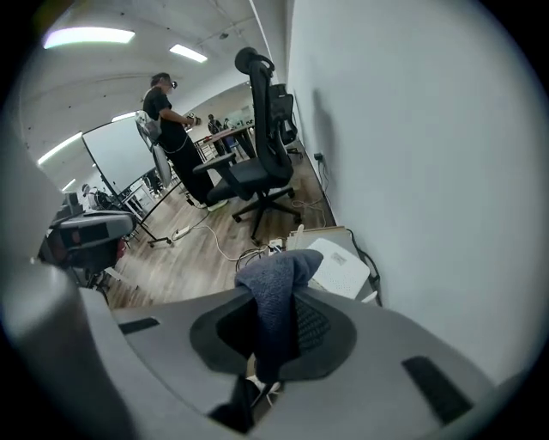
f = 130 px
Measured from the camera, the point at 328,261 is 32.8cm away.
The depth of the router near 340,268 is 30.6cm.
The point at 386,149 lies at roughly 21.3cm from the camera.
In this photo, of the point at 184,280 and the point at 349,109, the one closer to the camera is the point at 349,109.
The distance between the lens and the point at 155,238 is 147.8cm.
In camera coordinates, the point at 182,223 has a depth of 166.3cm.
